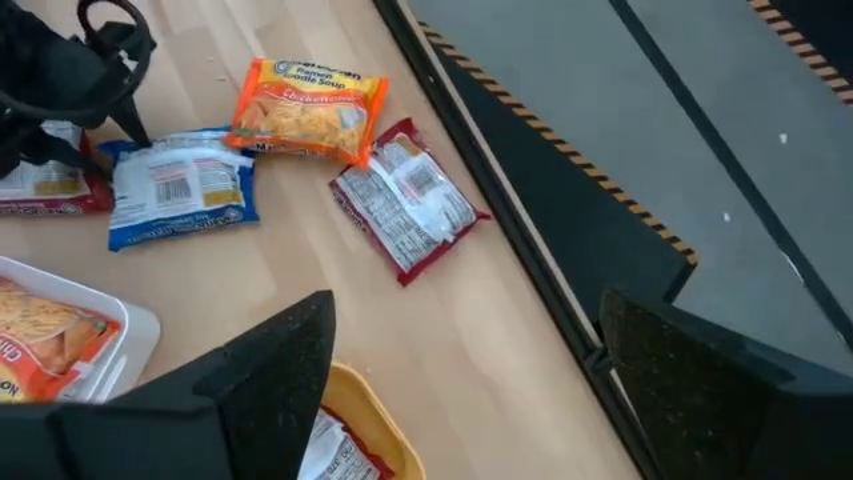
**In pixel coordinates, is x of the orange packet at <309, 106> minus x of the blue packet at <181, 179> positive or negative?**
Positive

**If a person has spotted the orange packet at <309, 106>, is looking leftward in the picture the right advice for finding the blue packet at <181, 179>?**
Yes

